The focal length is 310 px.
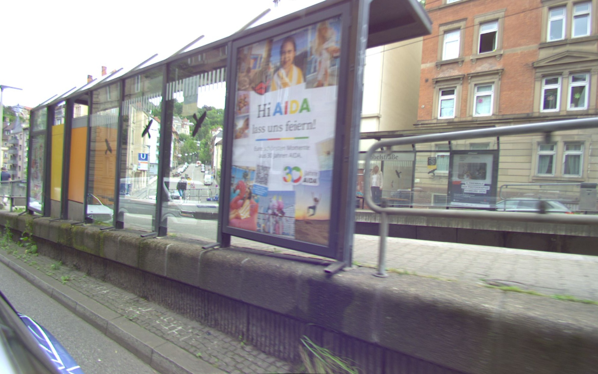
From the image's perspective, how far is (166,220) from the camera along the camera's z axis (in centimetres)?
616

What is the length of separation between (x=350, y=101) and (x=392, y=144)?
0.42 metres

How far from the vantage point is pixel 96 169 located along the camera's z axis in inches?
215

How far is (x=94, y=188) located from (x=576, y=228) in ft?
33.7

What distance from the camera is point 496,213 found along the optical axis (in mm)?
1688

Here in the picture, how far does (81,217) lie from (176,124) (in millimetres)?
10237

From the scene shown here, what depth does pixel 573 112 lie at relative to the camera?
1.47m

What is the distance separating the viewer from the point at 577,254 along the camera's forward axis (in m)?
7.69

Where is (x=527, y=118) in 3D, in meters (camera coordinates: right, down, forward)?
(1.19, -0.33, 1.58)

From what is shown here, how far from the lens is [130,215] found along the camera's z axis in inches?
313

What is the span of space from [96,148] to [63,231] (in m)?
1.48

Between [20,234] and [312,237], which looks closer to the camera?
[20,234]

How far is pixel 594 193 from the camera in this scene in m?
8.17

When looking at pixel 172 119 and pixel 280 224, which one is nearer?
pixel 172 119

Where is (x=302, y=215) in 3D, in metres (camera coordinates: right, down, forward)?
(0.31, 1.13, 12.10)

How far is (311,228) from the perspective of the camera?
12739mm

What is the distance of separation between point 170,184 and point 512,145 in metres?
3.48

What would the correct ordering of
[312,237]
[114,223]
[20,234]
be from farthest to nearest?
[312,237] > [20,234] > [114,223]

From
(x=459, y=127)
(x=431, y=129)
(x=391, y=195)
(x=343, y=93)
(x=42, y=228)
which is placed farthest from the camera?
(x=42, y=228)

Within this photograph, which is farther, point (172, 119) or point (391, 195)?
point (172, 119)

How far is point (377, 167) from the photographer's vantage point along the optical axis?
83.9 inches

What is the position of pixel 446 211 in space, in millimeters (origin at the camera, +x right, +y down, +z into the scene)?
(893, 146, 1824)

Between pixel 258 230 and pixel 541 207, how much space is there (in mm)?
13393
